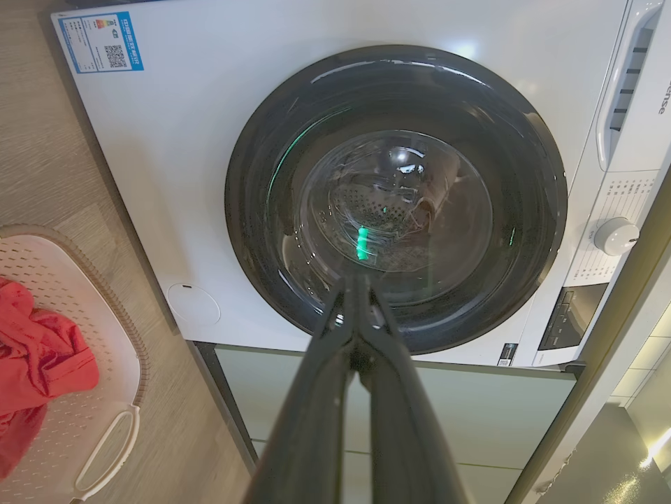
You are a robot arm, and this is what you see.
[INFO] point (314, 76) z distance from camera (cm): 39.0
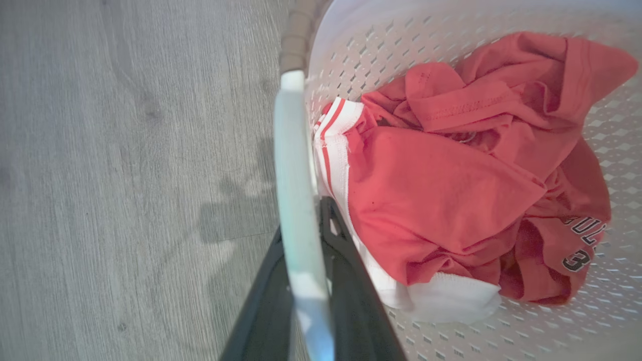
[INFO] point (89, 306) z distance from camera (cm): 27.1
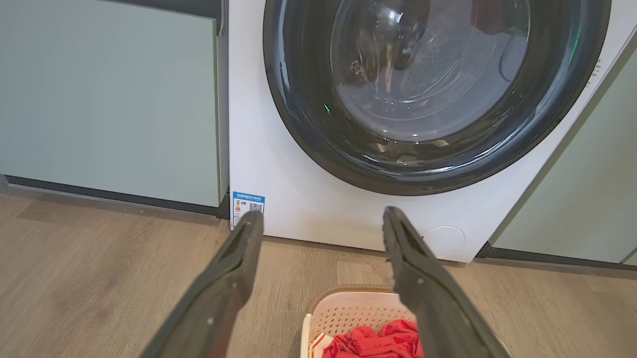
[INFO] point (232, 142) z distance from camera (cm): 55.8
